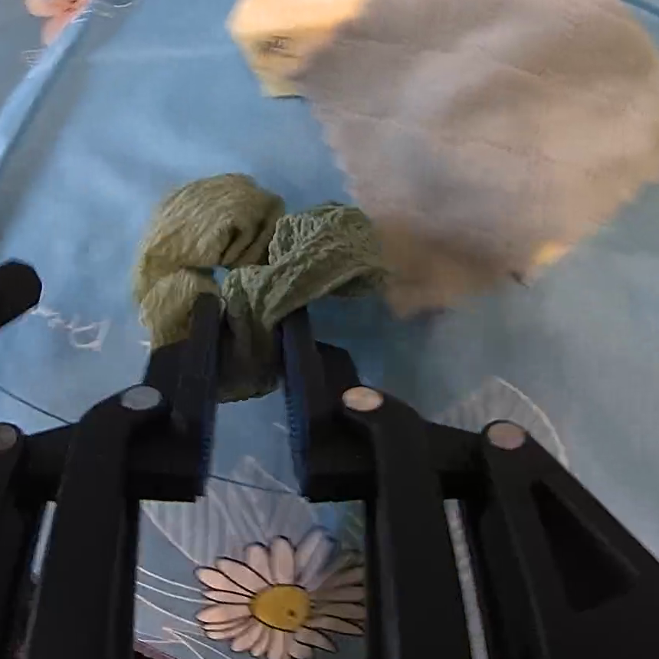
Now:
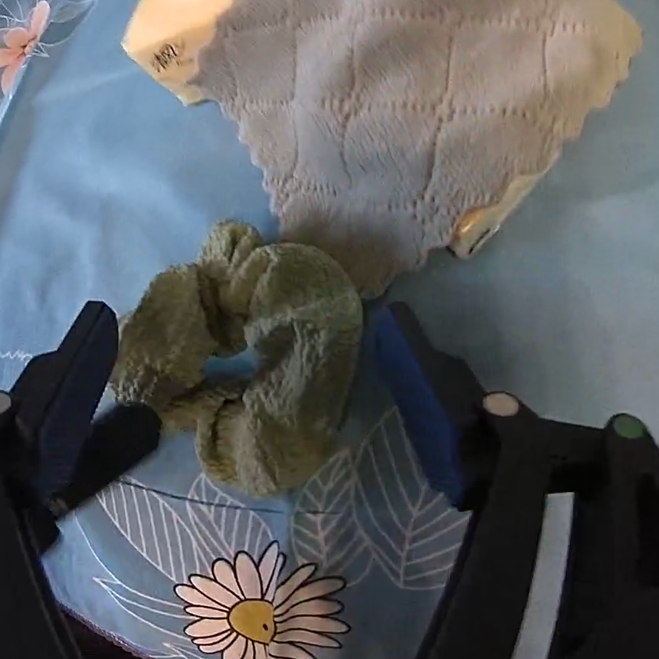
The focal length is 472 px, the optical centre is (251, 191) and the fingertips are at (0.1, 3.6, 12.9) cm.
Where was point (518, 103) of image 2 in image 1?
[592, 164]
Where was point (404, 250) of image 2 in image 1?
[477, 271]
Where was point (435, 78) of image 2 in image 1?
[530, 127]
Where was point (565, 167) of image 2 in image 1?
[617, 224]
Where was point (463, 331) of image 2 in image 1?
[509, 348]
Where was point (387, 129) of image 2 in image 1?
[478, 162]
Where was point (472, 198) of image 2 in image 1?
[545, 235]
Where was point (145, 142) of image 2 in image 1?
[222, 124]
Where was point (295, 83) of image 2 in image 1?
[399, 102]
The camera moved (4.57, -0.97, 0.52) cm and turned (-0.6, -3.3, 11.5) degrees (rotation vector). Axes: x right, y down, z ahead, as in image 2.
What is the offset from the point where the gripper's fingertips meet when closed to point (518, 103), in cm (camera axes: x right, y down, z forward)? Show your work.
Match in image 1: (592, 164)
Lens distortion: too large to triangulate
Estimated depth ≈ 12.2 cm
Right of the camera ≈ 7.9 cm
Down from the camera ≈ -2.6 cm
Offset = (right, down, depth) - fingertips = (7.9, -2.6, 12.2) - (0.1, 3.6, 12.9) = (7.8, -6.2, -0.7) cm
Would the fingertips close on that exact spot? no
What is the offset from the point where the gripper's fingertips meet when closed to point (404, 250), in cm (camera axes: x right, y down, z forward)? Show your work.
Match in image 1: (477, 271)
Lens distortion: too large to triangulate
Estimated depth ≈ 13.9 cm
Right of the camera ≈ 4.7 cm
Down from the camera ≈ 1.8 cm
Offset = (right, down, depth) - fingertips = (4.7, 1.8, 13.9) - (0.1, 3.6, 12.9) = (4.6, -1.8, 1.0) cm
Would the fingertips close on that exact spot? maybe
